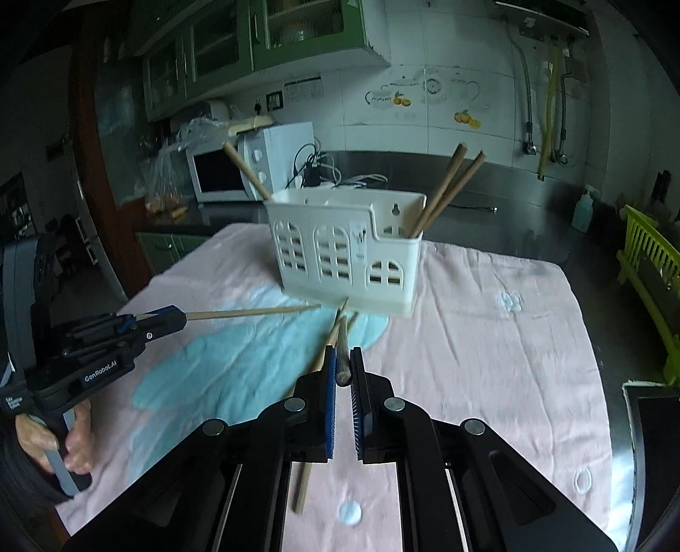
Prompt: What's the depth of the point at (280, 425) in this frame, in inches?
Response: 2.7 in.

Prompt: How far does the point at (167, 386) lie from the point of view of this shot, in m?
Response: 0.255 m.

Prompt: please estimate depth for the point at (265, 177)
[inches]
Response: 29.5 in.

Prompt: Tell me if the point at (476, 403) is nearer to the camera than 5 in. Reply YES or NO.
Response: NO.

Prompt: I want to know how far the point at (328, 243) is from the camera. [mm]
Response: 300 mm.

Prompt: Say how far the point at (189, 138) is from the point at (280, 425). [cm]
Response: 109.4 cm.

